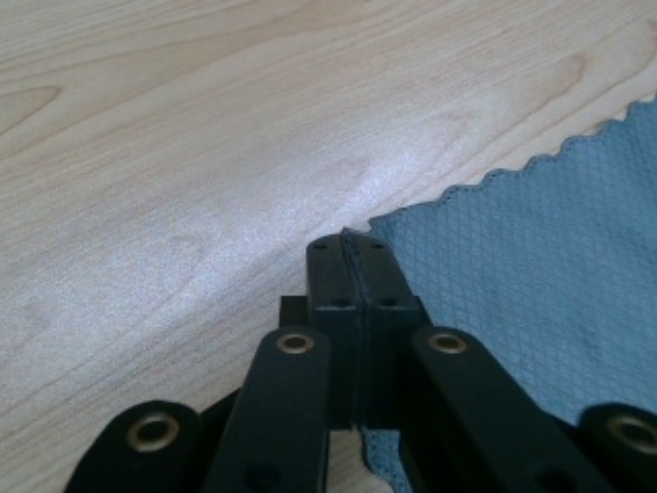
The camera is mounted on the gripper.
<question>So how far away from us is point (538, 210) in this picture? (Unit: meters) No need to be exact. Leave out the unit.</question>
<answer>0.13</answer>
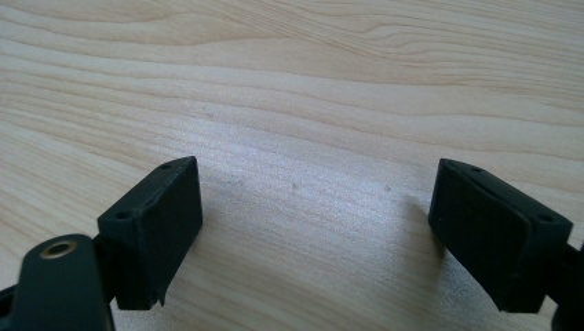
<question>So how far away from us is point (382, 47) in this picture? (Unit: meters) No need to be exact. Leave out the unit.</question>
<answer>0.14</answer>
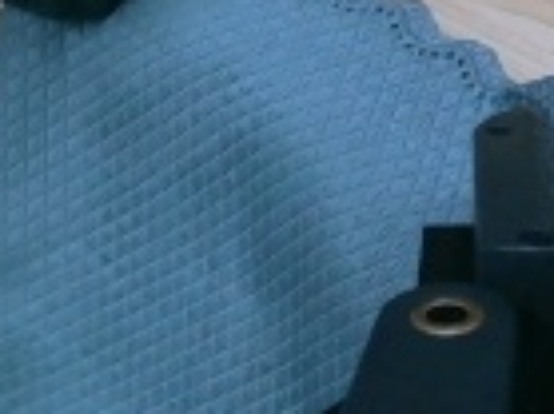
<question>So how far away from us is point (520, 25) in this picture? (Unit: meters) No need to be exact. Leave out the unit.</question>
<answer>0.22</answer>
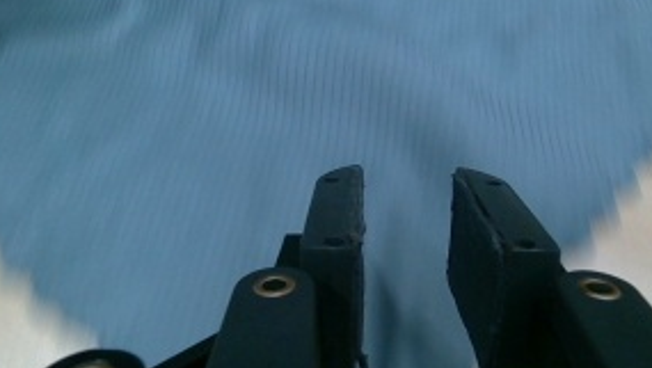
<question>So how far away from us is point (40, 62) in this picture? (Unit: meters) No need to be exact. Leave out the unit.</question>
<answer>0.18</answer>
